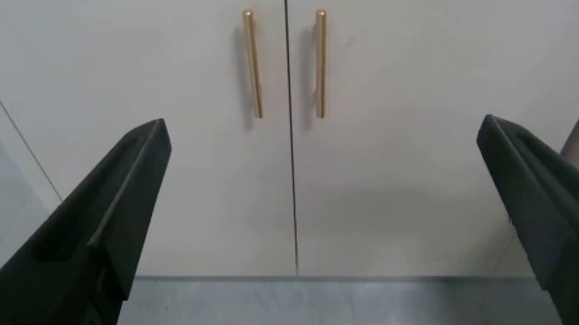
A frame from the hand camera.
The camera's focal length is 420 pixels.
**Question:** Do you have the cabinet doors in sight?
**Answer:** yep

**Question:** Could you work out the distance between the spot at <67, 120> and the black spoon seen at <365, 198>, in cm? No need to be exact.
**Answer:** no black spoon in view

